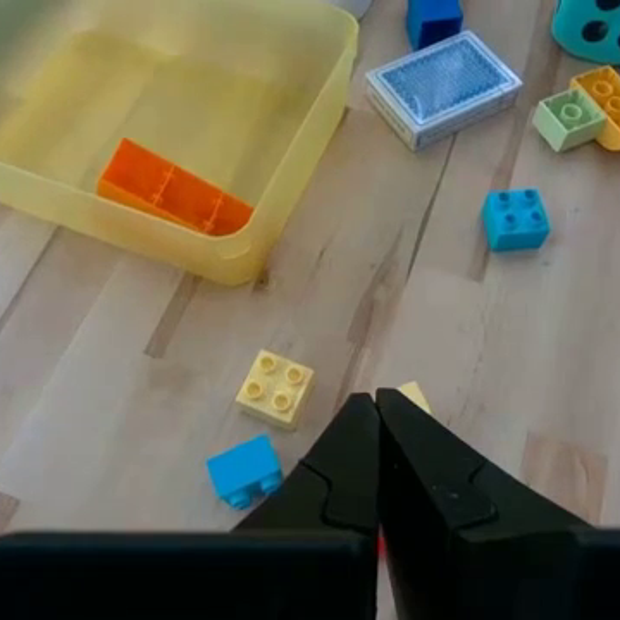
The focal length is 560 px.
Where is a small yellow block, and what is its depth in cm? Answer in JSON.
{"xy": [274, 390], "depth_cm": 29.4}
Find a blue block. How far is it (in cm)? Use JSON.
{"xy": [243, 471], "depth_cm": 26.4}
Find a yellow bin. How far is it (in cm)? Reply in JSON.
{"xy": [40, 78], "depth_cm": 42.3}
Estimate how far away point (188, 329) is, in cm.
33.1
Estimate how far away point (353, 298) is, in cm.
33.9
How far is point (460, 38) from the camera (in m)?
0.41
